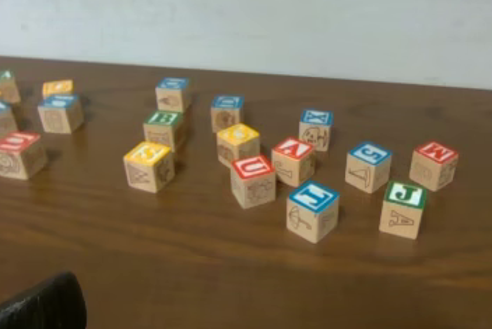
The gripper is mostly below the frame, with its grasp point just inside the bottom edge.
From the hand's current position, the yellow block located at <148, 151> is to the left.
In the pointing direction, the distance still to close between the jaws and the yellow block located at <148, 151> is 28.1 centimeters.
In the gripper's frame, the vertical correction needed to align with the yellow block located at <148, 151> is 9.4 centimeters down.
